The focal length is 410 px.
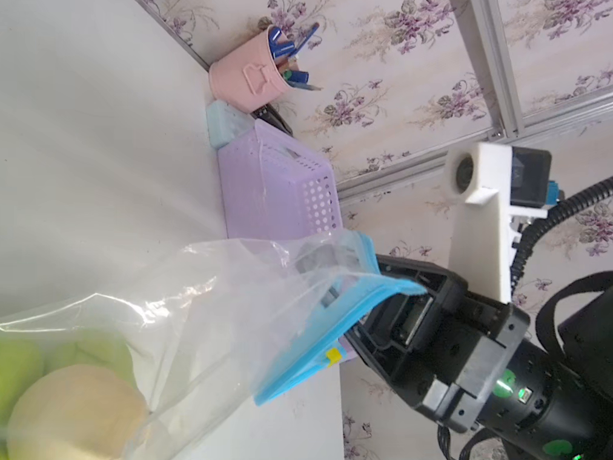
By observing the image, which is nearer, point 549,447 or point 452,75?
point 549,447

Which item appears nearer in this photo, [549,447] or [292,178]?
[549,447]

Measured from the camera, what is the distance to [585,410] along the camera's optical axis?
0.239 meters

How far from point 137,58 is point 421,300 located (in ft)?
1.559

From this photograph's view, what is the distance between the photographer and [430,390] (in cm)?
20.8

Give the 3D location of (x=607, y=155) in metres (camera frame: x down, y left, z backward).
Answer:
(-0.123, -0.540, -0.814)

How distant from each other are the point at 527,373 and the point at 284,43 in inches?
22.55

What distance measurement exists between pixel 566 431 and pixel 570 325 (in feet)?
0.181

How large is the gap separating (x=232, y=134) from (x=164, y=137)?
0.122 metres

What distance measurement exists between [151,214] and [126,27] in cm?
23.4

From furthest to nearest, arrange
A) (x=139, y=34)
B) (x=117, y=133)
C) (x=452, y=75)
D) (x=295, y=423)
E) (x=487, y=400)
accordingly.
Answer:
(x=452, y=75), (x=295, y=423), (x=139, y=34), (x=117, y=133), (x=487, y=400)

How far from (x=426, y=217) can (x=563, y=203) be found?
2.311ft

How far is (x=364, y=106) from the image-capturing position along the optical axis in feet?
2.723

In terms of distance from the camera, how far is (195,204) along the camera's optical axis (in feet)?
1.804

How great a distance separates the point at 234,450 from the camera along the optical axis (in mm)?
501

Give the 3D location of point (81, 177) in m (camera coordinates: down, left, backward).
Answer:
(-0.050, 0.234, -0.403)

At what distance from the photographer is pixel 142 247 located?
450 mm

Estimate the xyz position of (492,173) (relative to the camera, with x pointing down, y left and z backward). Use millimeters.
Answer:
(-28, -99, -235)

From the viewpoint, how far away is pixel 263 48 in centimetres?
61.1

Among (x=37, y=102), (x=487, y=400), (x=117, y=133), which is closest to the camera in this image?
(x=487, y=400)

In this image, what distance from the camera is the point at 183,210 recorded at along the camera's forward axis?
0.526m

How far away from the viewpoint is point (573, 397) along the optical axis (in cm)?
23.8

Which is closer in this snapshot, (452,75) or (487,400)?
(487,400)
